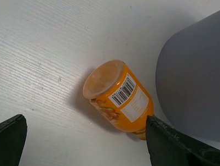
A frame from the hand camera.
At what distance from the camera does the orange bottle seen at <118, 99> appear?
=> It's roughly 23.9cm from the lens.
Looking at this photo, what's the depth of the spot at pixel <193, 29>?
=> 32.9cm, roughly.
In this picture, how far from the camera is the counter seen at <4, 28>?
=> Roughly 25.2cm from the viewpoint.
